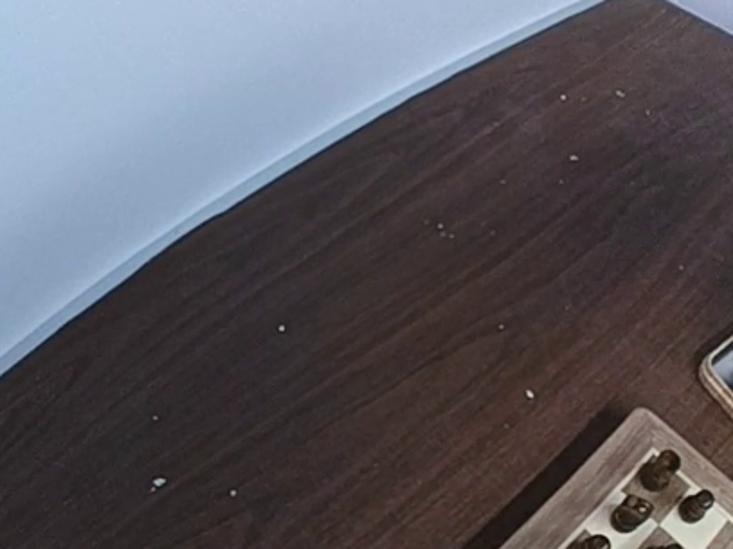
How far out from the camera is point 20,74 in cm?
36.2

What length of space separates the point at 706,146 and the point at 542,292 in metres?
0.234

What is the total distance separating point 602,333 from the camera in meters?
0.390

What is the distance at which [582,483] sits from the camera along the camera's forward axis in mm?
310

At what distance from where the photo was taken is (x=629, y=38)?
23.41 inches

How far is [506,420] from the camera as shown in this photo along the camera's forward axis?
0.365m

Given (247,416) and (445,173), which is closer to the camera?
(247,416)

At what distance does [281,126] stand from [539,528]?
397mm

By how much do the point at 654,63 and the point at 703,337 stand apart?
1.097 feet

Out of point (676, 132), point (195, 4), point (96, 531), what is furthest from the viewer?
point (676, 132)

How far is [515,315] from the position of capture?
40.9 centimetres

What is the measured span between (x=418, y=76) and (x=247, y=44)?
0.198 m

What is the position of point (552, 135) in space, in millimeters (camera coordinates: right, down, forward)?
(162, -125, 512)

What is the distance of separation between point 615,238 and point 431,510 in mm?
247

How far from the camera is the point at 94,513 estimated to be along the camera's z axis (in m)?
0.365

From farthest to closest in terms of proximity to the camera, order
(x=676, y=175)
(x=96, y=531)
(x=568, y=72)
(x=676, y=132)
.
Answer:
(x=568, y=72), (x=676, y=132), (x=676, y=175), (x=96, y=531)

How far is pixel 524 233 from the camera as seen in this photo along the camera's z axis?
451mm

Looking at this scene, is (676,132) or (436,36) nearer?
(676,132)

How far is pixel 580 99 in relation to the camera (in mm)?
538

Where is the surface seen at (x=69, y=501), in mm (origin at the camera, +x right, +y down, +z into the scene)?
(-212, 154, 372)

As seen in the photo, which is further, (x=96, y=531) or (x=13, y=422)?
(x=13, y=422)

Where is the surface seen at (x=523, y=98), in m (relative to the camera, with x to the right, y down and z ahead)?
(0.146, -0.169, 0.547)

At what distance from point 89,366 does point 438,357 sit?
0.268 meters
